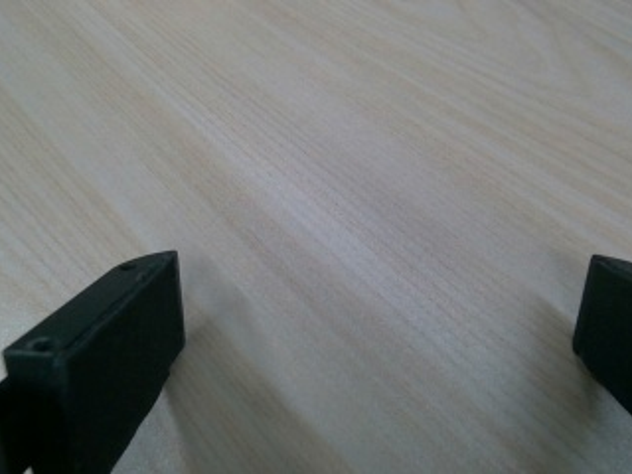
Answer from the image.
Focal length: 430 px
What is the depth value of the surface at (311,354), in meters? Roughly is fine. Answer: 0.10 m or so.
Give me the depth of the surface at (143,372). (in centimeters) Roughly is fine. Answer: The surface at (143,372) sits about 7 cm away.
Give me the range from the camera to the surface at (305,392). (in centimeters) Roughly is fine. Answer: Approximately 10 cm.
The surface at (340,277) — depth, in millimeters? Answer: Its depth is about 109 mm.
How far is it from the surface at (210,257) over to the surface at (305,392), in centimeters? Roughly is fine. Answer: The distance is about 4 cm.
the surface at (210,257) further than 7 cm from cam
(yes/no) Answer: yes
